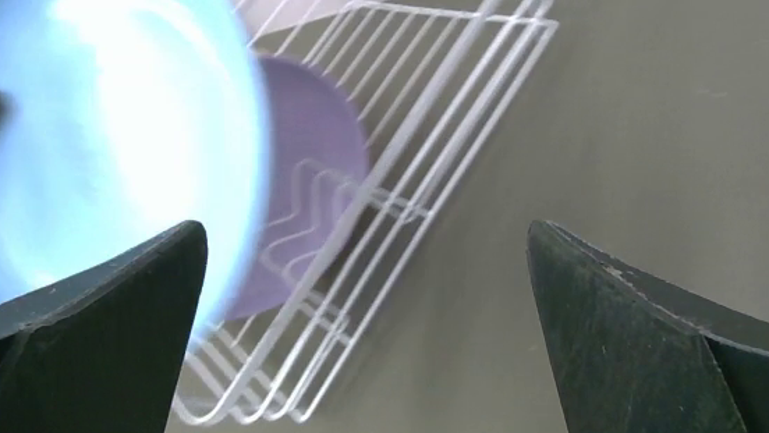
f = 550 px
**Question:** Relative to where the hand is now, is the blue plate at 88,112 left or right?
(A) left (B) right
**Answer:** A

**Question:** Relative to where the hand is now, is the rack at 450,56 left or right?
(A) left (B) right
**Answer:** B

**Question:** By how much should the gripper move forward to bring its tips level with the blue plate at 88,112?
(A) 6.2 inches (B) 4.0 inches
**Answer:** B

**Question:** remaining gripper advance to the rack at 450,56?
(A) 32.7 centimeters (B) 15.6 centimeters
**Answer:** A

